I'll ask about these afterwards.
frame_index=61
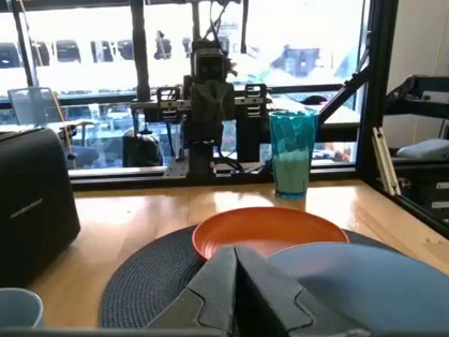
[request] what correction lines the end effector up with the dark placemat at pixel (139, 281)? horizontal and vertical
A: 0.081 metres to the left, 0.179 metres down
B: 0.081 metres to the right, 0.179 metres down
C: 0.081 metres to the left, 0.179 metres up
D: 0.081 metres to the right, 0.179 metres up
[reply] A: 0.081 metres to the left, 0.179 metres down
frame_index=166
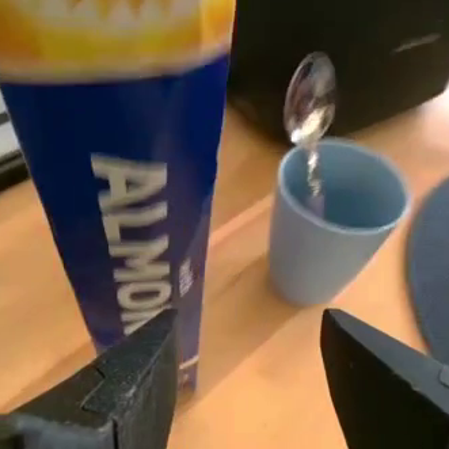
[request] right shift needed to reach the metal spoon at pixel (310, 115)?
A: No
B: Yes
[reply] B: Yes
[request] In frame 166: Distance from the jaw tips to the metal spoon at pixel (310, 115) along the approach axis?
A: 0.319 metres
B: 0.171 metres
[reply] B: 0.171 metres
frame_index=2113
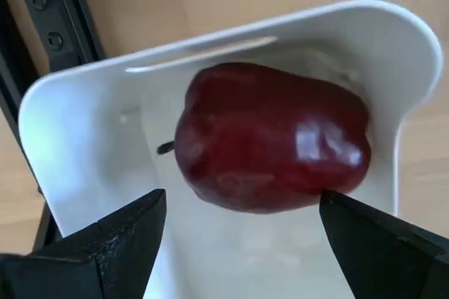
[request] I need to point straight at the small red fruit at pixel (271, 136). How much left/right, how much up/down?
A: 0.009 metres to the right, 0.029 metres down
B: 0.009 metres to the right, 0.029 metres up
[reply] B: 0.009 metres to the right, 0.029 metres up
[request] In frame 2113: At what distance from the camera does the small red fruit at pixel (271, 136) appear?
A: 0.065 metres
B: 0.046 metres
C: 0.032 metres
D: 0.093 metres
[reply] D: 0.093 metres
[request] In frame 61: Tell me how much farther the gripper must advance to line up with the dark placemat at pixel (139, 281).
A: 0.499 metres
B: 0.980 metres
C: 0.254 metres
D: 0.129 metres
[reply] C: 0.254 metres
